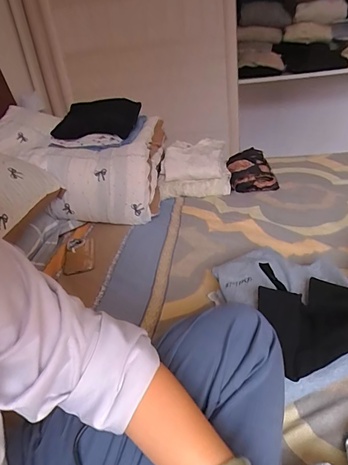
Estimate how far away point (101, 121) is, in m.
1.133
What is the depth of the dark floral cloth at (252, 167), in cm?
118.7
